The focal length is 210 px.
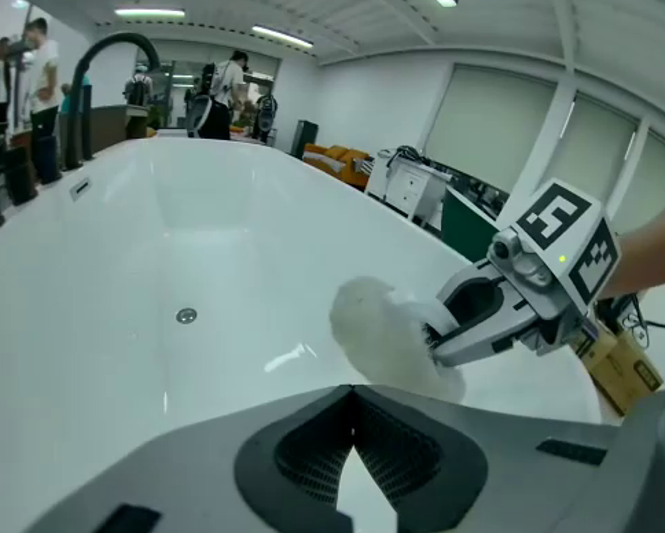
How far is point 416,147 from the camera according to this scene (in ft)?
9.21

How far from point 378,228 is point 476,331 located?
0.34 m

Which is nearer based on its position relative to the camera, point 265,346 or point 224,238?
point 265,346

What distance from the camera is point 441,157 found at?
263.4cm

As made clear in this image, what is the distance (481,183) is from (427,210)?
84.1 cm

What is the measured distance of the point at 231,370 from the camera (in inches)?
19.49

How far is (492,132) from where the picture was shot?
2011 mm

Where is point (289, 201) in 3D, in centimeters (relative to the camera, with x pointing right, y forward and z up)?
(-16.3, 76.9, 24.6)

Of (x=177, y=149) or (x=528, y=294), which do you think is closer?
(x=528, y=294)

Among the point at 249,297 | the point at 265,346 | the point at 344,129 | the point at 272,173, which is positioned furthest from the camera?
the point at 344,129

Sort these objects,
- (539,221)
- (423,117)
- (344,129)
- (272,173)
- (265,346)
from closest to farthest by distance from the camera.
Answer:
(539,221), (265,346), (272,173), (423,117), (344,129)

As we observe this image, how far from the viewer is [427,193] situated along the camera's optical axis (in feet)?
7.66

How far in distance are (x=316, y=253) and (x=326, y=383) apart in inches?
14.73

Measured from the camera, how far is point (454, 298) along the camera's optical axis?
19.1 cm

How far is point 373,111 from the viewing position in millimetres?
3341

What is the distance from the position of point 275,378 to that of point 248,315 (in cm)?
24.2

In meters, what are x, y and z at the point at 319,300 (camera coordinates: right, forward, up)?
(-0.039, 0.607, -0.099)

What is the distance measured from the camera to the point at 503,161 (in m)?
1.97

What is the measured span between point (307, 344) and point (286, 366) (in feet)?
0.29

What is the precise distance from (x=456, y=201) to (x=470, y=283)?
6.757ft

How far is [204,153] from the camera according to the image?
869 millimetres

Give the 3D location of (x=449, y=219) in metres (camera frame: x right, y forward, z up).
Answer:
(1.197, 1.935, 0.508)

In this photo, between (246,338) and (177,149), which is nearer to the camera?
(246,338)
